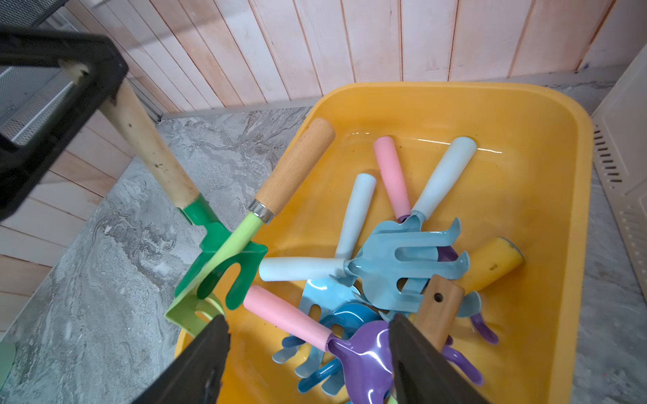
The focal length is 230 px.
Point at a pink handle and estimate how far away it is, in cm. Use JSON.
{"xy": [264, 303], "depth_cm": 23.5}
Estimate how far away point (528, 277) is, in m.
0.169
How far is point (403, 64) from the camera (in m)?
0.353
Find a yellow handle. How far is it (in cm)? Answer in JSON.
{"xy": [122, 108], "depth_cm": 10.9}
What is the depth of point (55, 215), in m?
0.532
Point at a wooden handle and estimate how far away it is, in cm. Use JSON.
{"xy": [300, 159], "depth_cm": 13.8}
